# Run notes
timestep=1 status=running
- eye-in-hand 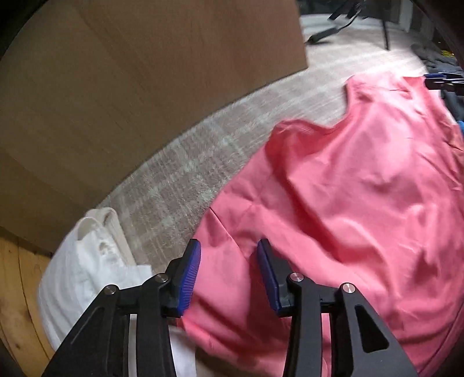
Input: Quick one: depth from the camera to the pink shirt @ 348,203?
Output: 0.12 metres
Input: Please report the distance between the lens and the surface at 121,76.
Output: 0.11 metres
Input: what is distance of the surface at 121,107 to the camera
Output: 0.13 metres
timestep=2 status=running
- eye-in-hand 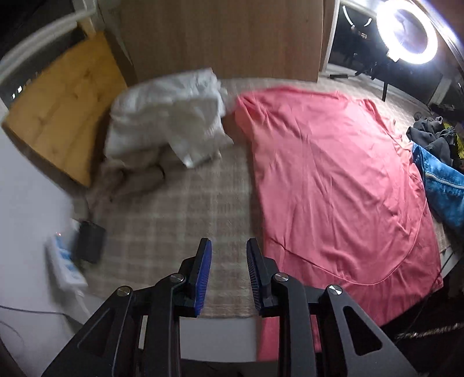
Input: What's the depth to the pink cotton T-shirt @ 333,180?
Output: 0.26 metres
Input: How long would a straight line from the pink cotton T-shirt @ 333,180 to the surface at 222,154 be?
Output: 0.20 metres
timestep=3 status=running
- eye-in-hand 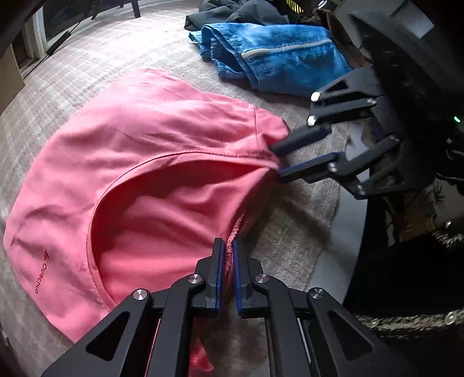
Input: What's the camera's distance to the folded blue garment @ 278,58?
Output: 0.21 metres
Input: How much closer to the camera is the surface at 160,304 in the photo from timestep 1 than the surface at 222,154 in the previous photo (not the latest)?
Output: 0.24 metres
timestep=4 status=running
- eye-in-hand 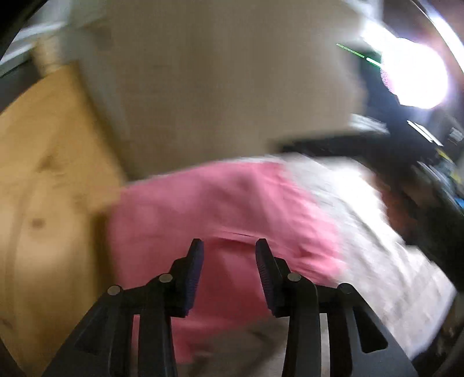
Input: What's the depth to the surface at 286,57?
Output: 0.26 metres
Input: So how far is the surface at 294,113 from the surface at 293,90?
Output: 0.06 metres
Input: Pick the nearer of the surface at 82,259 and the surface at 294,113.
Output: the surface at 82,259
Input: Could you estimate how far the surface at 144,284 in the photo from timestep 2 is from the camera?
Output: 0.21 metres
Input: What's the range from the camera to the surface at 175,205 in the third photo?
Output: 0.13 metres
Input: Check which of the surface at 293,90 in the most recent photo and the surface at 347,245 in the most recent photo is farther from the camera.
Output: the surface at 293,90 in the most recent photo
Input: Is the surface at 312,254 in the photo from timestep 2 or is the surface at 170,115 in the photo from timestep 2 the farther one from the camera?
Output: the surface at 170,115 in the photo from timestep 2
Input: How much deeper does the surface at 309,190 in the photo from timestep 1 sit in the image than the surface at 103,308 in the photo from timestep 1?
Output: 0.07 metres
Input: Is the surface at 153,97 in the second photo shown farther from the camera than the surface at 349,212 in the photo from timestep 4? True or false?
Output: false
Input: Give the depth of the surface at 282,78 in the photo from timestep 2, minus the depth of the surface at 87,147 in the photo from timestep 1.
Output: 0.28 metres
